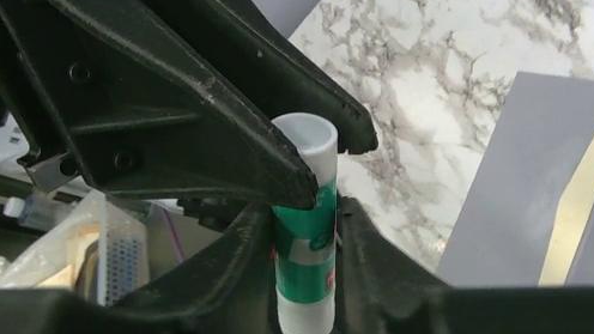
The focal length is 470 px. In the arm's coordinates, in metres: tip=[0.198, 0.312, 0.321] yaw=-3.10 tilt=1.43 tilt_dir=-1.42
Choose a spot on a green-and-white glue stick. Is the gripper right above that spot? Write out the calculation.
Green-and-white glue stick: pixel (305, 248)
Where the gripper would land: (307, 208)
Error right in the picture ≈ 0.001 m
Error up in the picture ≈ -0.014 m
Picture right, in the arm's axes = (cos(yaw), sin(yaw)) = (cos(-3.10), sin(-3.10)) = (-0.999, -0.042)
Picture up, in the arm's axes = (-sin(yaw), cos(yaw)) = (0.042, -0.999)
Move = error right × picture right + error up × picture up = 0.001 × (-0.999, -0.042) + (-0.014) × (0.042, -0.999) = (-0.002, 0.014) m
Goal = tip + move = (0.198, 0.312) + (-0.002, 0.014) = (0.196, 0.326) m
Distance to move = √((-0.002)² + 0.014²) = 0.014 m
Lined up (within 0.02 m)? 0.014 < 0.02, so yes
